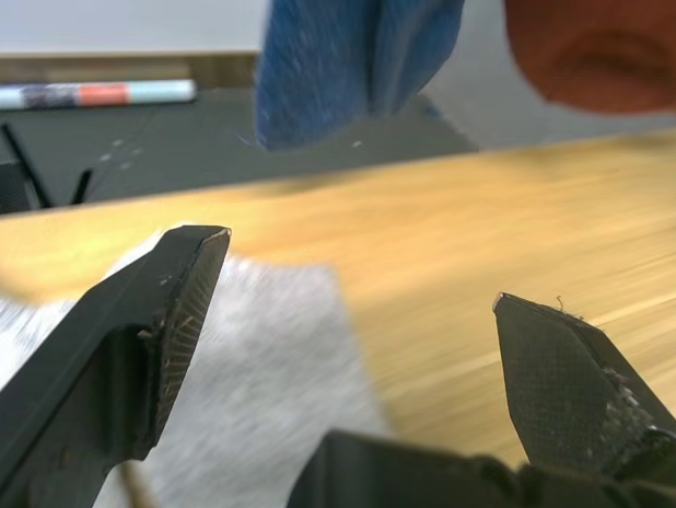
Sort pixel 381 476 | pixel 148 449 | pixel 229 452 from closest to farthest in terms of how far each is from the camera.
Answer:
pixel 381 476, pixel 148 449, pixel 229 452

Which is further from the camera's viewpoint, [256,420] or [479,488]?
[256,420]

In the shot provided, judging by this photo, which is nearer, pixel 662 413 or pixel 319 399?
pixel 662 413

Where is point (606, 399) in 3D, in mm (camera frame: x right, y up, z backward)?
(44, -24, -69)

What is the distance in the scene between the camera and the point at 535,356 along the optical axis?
0.292ft

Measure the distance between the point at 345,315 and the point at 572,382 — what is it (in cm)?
11.2

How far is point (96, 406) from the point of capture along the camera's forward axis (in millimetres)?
58

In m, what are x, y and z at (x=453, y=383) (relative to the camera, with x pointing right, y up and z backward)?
(0.047, -0.053, -0.175)

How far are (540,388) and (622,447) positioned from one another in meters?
0.021

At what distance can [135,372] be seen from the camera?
0.212 feet

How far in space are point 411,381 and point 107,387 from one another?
0.134m

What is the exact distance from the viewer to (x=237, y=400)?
15.5 centimetres

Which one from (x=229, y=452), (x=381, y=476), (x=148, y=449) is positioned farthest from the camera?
(x=229, y=452)

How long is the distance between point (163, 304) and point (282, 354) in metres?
0.105

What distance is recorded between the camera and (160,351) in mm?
64

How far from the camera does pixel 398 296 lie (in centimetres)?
19.8

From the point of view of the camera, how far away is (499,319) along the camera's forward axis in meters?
0.108

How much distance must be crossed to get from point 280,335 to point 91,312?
10.9 cm

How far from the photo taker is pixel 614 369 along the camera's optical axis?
72 mm

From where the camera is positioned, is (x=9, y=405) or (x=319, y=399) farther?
(x=319, y=399)

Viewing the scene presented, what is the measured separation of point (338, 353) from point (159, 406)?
10.8cm

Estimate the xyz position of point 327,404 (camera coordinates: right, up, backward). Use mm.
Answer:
(-4, -56, -160)

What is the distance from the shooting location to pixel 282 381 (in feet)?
0.529
